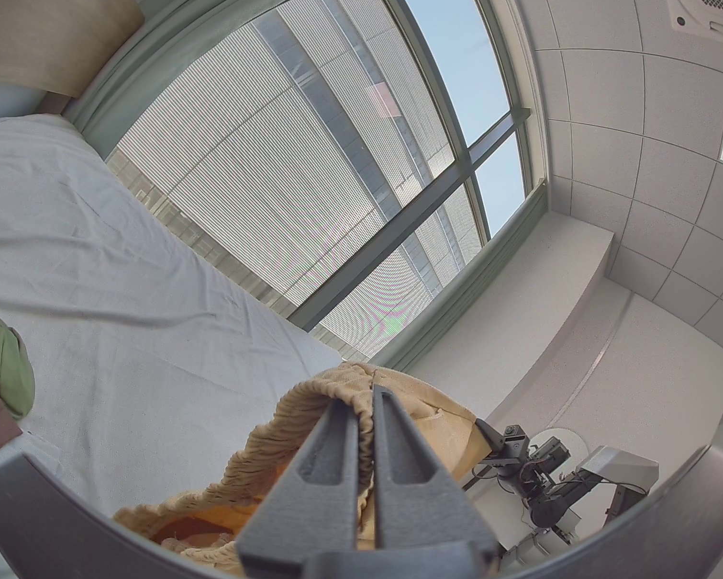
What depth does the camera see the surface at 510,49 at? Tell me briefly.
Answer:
Roughly 125 centimetres.
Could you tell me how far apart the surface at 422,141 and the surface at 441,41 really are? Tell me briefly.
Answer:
I'd say 74 centimetres.
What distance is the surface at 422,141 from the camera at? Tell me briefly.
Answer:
I'd estimate 144 centimetres.
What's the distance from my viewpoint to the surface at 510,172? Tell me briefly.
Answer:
I'd estimate 199 centimetres.
